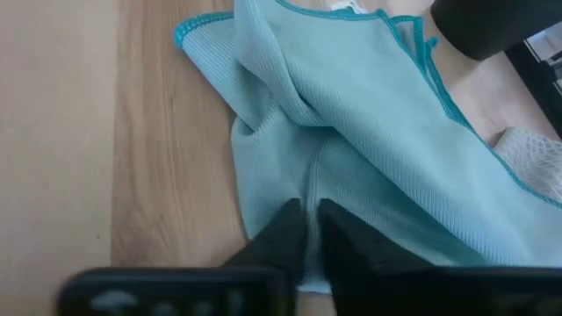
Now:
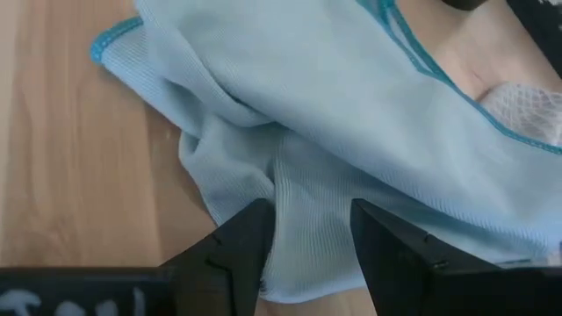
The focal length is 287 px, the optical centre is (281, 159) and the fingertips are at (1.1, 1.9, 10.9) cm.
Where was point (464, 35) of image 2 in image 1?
[477, 81]
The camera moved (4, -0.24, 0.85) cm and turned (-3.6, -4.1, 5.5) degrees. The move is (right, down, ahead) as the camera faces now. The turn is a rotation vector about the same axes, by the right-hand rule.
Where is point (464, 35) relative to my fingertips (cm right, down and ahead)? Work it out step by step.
Match in image 1: (477, 81)
Lens distortion: small
Corrected for the turn = (477, 81) rotated by (3.6, 4.1, -5.5) degrees = (503, 35)
Shift in x = 503 − 464 = 39 px
Pixels from centre = 503 − 281 = 222 px
Depth = (focal length × move right − pixels from centre × move ahead) ÷ shift = (287 × 4 − 222 × 0.85) ÷ 39 = (1148 − 188.7) ÷ 39 = 959.3 ÷ 39 = 24.6 cm
Right of the camera ≈ 15.9 cm
Down from the camera ≈ -10.8 cm
From the fingertips = (right, down, depth) − fingertips = (15.9, -10.8, 24.6) − (1.1, 1.9, 10.9) = (14.8, -12.7, 13.7) cm
Would closing now pinch that exact spot? no
